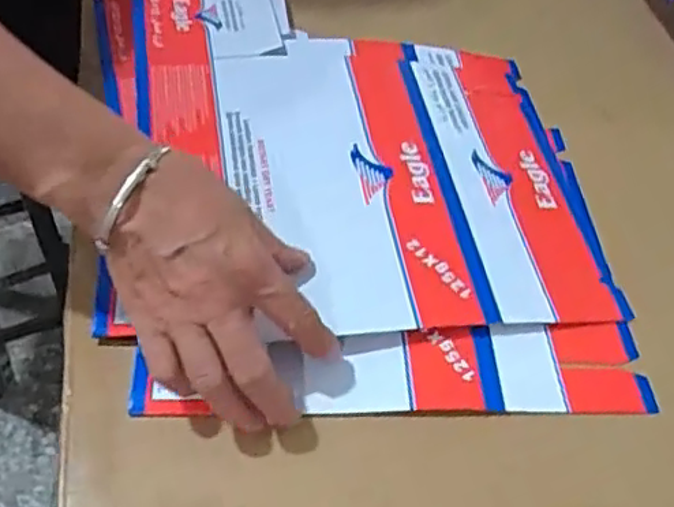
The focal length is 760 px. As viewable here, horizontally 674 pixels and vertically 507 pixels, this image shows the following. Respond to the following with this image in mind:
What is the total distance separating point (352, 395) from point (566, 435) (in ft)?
0.388

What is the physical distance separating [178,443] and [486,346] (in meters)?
0.181

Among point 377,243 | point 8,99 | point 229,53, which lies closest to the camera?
point 8,99

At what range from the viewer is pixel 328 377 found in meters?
0.426

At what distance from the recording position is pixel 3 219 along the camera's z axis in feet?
3.987

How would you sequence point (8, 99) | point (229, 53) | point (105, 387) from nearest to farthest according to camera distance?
point (8, 99) → point (105, 387) → point (229, 53)

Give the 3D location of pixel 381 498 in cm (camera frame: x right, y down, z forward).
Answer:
(2.3, 12.5, 39.1)

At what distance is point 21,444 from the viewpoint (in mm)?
1115

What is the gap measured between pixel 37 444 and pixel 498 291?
893 mm

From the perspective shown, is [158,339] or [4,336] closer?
[158,339]

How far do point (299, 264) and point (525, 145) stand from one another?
21.0cm

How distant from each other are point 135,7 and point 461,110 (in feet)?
0.873

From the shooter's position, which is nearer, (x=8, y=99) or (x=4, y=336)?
(x=8, y=99)

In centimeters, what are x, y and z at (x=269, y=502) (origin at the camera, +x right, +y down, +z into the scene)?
(-3.4, 12.5, 38.4)

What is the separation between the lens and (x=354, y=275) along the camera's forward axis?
1.494 ft

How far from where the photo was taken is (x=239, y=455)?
1.300 ft

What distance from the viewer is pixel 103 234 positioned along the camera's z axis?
14.92 inches

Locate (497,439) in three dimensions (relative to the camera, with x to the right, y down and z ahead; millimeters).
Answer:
(86, 100, 414)

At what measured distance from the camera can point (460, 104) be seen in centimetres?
57.0

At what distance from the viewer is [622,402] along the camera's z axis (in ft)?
1.430

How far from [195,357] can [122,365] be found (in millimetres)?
69

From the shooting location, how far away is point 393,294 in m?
0.449

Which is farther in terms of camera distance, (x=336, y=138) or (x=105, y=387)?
(x=336, y=138)
